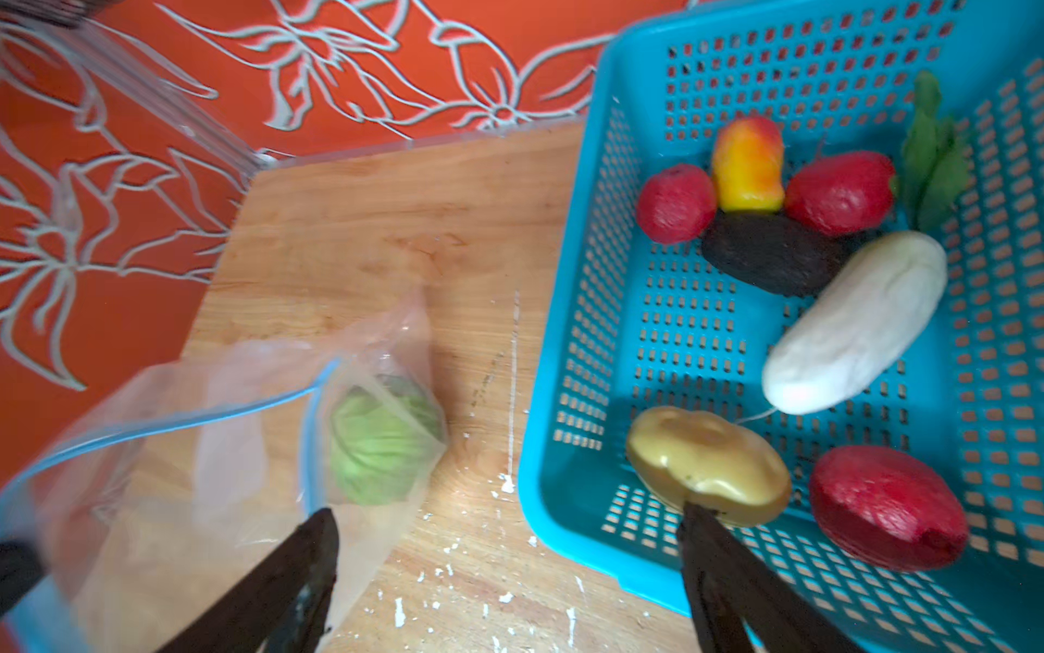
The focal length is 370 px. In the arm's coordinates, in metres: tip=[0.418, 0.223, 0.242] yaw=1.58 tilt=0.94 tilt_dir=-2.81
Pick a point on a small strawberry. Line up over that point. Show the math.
Small strawberry: at (676, 200)
Going straight down, the gripper lands at: (609, 496)
Offset right in the image ≈ 0.074 m
Offset up in the image ≈ 0.194 m
Image right, in the arm's axes = (cos(yaw), sin(yaw)) = (cos(1.58), sin(1.58)) = (-0.009, 1.000)
Image up, in the arm's axes = (-sin(yaw), cos(yaw)) = (-1.000, -0.009)
Move = offset right · image right + offset up · image up = 0.074 · (-0.009, 1.000) + 0.194 · (-1.000, -0.009) = (-0.195, 0.072) m
New position = tip + move = (0.418, 0.223) + (-0.195, 0.072) = (0.223, 0.295) m
Distance to move = √((-0.195)² + 0.072²) = 0.208 m
Lined up to begin with (within 0.02 m)? 0.208 ≥ 0.02, so no
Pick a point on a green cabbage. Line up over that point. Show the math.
Green cabbage: at (382, 452)
Going straight down, the gripper lands at: (609, 496)
Offset right in the image ≈ -0.170 m
Offset up in the image ≈ 0.030 m
Image right, in the arm's axes = (cos(yaw), sin(yaw)) = (cos(1.58), sin(1.58)) = (-0.009, 1.000)
Image up, in the arm's axes = (-sin(yaw), cos(yaw)) = (-1.000, -0.009)
Move = offset right · image right + offset up · image up = -0.170 · (-0.009, 1.000) + 0.030 · (-1.000, -0.009) = (-0.028, -0.170) m
New position = tip + move = (0.418, 0.223) + (-0.028, -0.170) = (0.390, 0.053) m
Distance to move = √((-0.028)² + (-0.170)²) = 0.172 m
Lined up to begin with (within 0.02 m)? 0.172 ≥ 0.02, so no
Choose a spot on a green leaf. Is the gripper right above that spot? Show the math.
Green leaf: at (926, 85)
Going straight down, the gripper lands at: (609, 496)
Offset right in the image ≈ 0.226 m
Offset up in the image ≈ 0.223 m
Image right, in the arm's axes = (cos(yaw), sin(yaw)) = (cos(1.58), sin(1.58)) = (-0.009, 1.000)
Image up, in the arm's axes = (-sin(yaw), cos(yaw)) = (-1.000, -0.009)
Move = offset right · image right + offset up · image up = 0.226 · (-0.009, 1.000) + 0.223 · (-1.000, -0.009) = (-0.225, 0.224) m
New position = tip + move = (0.418, 0.223) + (-0.225, 0.224) = (0.193, 0.447) m
Distance to move = √((-0.225)² + 0.224²) = 0.317 m
Lined up (within 0.02 m)? 0.317 ≥ 0.02, so no
